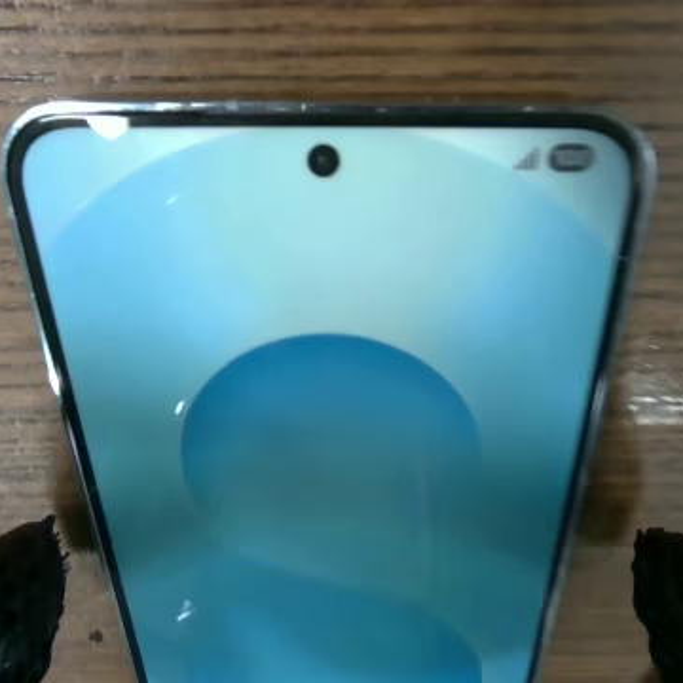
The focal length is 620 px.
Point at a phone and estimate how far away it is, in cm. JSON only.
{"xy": [329, 276], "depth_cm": 7.4}
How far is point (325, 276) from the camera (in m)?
0.074
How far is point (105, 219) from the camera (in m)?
0.070
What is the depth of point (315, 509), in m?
0.091
